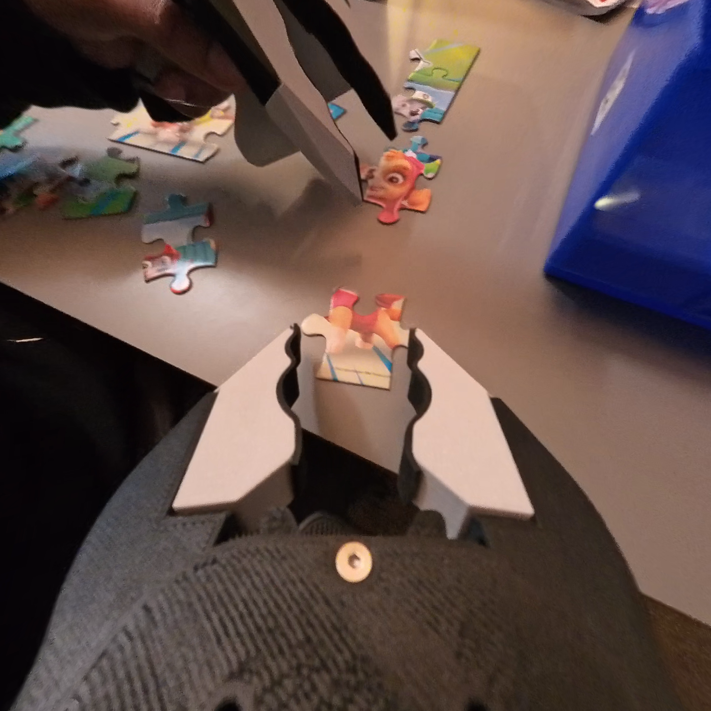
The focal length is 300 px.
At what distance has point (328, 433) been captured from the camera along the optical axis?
0.492 ft

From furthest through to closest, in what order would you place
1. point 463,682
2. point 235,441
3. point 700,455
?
1. point 700,455
2. point 235,441
3. point 463,682

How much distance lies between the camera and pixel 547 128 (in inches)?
9.10

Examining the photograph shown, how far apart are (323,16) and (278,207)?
0.322ft

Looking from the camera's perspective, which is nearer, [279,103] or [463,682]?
[463,682]

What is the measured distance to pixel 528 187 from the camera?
20.9cm

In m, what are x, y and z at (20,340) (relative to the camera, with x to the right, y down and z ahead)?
(-0.227, -0.010, 0.202)

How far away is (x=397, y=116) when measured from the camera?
0.243 m

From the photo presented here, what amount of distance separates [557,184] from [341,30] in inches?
6.54

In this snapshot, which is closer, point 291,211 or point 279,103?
point 279,103

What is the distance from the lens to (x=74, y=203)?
0.214 meters

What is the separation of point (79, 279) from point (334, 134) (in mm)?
180

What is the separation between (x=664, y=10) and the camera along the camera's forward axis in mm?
142

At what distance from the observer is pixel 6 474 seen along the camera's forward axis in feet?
0.510

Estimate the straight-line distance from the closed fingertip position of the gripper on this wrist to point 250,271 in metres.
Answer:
0.085

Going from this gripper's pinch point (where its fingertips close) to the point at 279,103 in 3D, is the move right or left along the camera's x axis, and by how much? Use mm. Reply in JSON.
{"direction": "left", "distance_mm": 34}

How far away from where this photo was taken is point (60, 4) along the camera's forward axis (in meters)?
0.132

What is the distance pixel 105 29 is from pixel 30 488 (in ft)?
0.763

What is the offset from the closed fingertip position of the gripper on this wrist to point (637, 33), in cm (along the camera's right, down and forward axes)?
(18.4, -19.6, 4.2)

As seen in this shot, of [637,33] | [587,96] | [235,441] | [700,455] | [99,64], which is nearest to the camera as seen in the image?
[235,441]

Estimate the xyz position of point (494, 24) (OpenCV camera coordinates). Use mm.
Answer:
(135, -321, 290)

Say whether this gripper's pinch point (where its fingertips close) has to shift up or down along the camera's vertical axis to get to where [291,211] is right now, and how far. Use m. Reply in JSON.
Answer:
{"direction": "up", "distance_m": 0.086}

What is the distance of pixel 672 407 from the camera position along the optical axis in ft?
0.492

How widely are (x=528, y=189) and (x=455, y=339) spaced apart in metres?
0.132

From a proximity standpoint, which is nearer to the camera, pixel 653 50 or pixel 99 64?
pixel 653 50

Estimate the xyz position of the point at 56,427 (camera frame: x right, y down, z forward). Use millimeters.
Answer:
(-188, 45, 187)

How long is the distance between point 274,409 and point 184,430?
2.3 cm
